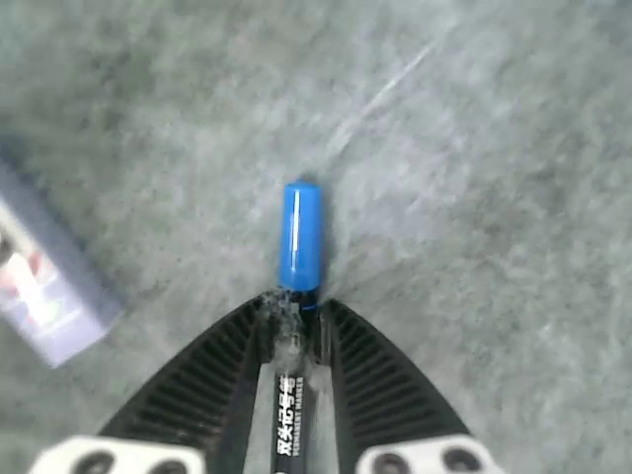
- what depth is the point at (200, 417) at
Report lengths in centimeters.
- Its depth is about 8.7 cm.
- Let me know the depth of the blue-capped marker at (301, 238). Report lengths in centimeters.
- Approximately 12.9 cm.
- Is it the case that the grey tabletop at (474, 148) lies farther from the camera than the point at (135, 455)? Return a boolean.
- True
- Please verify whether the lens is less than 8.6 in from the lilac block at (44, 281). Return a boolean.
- True
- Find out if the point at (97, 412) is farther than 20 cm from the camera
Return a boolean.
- False
